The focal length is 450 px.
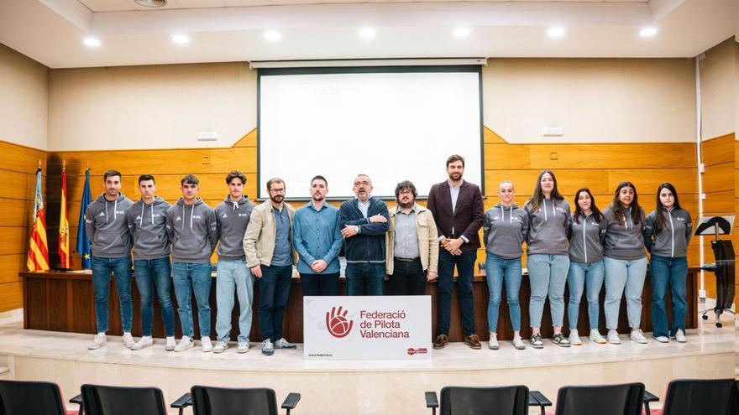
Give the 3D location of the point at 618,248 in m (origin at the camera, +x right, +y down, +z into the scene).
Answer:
(2.19, 0.36, 3.98)

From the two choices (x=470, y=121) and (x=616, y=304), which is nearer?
(x=616, y=304)

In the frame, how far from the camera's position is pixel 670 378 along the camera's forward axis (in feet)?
11.7

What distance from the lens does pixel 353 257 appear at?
12.1 feet

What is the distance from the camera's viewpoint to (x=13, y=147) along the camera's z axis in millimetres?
5922

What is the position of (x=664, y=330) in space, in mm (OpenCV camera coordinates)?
(2617, 1095, 4012)

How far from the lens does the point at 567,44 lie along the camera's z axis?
5820 millimetres

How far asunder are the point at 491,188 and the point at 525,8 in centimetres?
229

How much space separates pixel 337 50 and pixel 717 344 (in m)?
5.12

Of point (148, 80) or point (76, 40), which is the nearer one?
point (76, 40)

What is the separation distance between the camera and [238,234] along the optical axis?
380 centimetres

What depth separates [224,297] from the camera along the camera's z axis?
3.80 meters

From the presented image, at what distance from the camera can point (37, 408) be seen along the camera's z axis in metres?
2.04

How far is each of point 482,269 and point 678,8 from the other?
3.51m

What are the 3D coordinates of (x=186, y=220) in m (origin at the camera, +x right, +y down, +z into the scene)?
(-1.55, 0.11, 3.83)

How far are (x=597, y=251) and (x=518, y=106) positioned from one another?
3.00 m

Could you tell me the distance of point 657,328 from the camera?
404 centimetres

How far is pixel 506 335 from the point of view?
4.14 m

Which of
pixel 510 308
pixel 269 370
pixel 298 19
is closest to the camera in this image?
pixel 269 370

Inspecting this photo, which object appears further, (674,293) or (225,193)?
(225,193)

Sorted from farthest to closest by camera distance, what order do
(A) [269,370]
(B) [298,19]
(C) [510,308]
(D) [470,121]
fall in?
(D) [470,121] > (B) [298,19] > (C) [510,308] > (A) [269,370]

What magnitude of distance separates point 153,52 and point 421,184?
3.94 meters

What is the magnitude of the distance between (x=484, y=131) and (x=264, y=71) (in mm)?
3187
